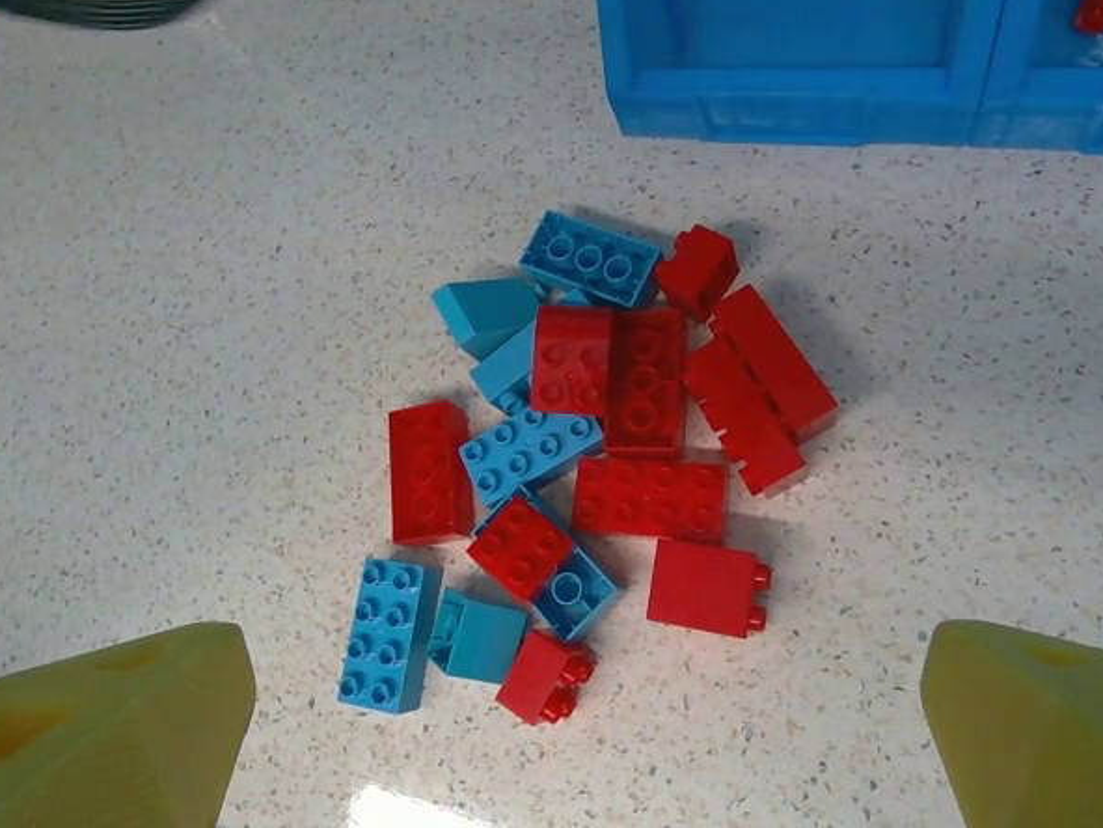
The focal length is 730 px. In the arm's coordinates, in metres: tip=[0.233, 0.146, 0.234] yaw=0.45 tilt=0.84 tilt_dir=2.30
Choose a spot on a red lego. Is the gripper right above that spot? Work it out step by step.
Red lego: at (707, 586)
Going straight down, the gripper lands at: (748, 650)
Gap right in the picture ≈ -0.011 m
Gap up in the picture ≈ 0.024 m
Picture right, in the arm's axes = (cos(yaw), sin(yaw)) = (cos(0.45), sin(0.45)) = (0.900, 0.435)
Picture up, in the arm's axes = (-sin(yaw), cos(yaw)) = (-0.435, 0.900)
Move = gap right × picture right + gap up × picture up = -0.011 × (0.900, 0.435) + 0.024 × (-0.435, 0.900) = (-0.020, 0.017) m
Target = tip + move = (0.233, 0.146) + (-0.020, 0.017) = (0.213, 0.163) m
Length of the move = √((-0.020)² + 0.017²) = 0.026 m
Lined up (within 0.02 m)? 0.026 ≥ 0.02, so no
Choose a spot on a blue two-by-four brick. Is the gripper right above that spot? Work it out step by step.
Blue two-by-four brick: at (399, 593)
Going straight down, the gripper lands at: (748, 650)
Gap right in the picture ≈ -0.150 m
Gap up in the picture ≈ 0.025 m
Picture right, in the arm's axes = (cos(yaw), sin(yaw)) = (cos(0.45), sin(0.45)) = (0.900, 0.435)
Picture up, in the arm's axes = (-sin(yaw), cos(yaw)) = (-0.435, 0.900)
Move = gap right × picture right + gap up × picture up = -0.150 × (0.900, 0.435) + 0.025 × (-0.435, 0.900) = (-0.146, -0.043) m
Target = tip + move = (0.233, 0.146) + (-0.146, -0.043) = (0.087, 0.103) m
Length of the move = √((-0.146)² + (-0.043)²) = 0.152 m
Lined up (within 0.02 m)? 0.152 ≥ 0.02, so no
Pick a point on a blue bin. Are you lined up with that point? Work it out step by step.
Blue bin: at (740, 36)
Going straight down, the gripper lands at: (748, 650)
Gap right in the picture ≈ 0.022 m
Gap up in the picture ≈ 0.300 m
Picture right, in the arm's axes = (cos(yaw), sin(yaw)) = (cos(0.45), sin(0.45)) = (0.900, 0.435)
Picture up, in the arm's axes = (-sin(yaw), cos(yaw)) = (-0.435, 0.900)
Move = gap right × picture right + gap up × picture up = 0.022 × (0.900, 0.435) + 0.300 × (-0.435, 0.900) = (-0.111, 0.280) m
Target = tip + move = (0.233, 0.146) + (-0.111, 0.280) = (0.122, 0.426) m
Length of the move = √((-0.111)² + 0.280²) = 0.301 m
Lined up (within 0.02 m)? 0.301 ≥ 0.02, so no
